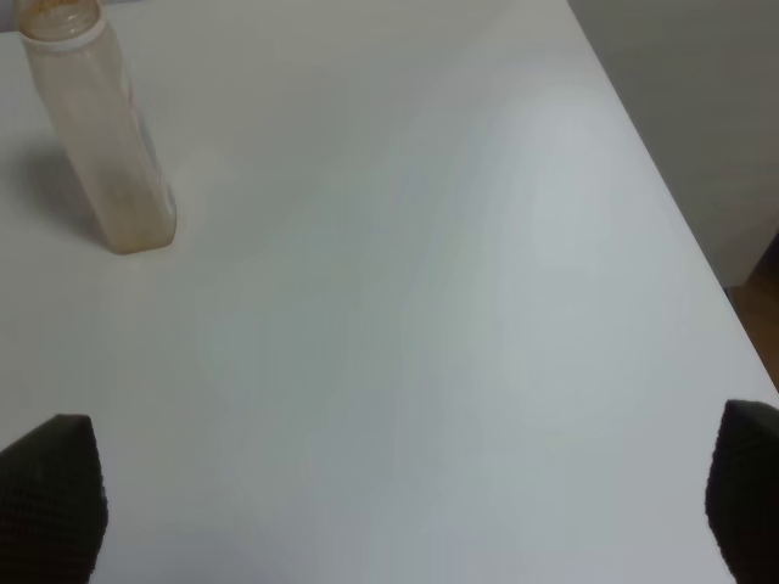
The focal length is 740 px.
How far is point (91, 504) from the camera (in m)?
0.11
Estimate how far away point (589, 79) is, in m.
0.59
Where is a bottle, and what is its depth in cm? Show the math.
Position in the image: (74, 54)
Edges: (58, 134), (135, 107)
Size in the image = √((135 − 58)² + (134 − 107)²) = 82 px
True size ≈ 4.2 cm
Distance from the camera = focal length × true size / size in the image = 740 × 4.2 / 82 = 37.9 cm
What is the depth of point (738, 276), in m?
1.35
